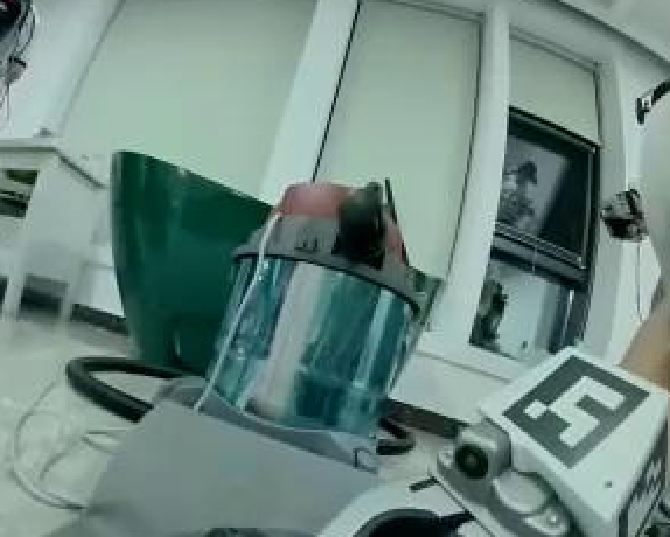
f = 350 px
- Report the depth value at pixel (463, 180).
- I'd estimate 2.020 m.
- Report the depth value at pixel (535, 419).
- I'd estimate 0.158 m.
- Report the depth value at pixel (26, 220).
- I'd estimate 1.160 m.
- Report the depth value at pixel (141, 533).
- I'd estimate 0.189 m.
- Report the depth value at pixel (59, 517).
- I'd estimate 0.176 m.
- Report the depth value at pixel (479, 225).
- I'd estimate 1.784 m.
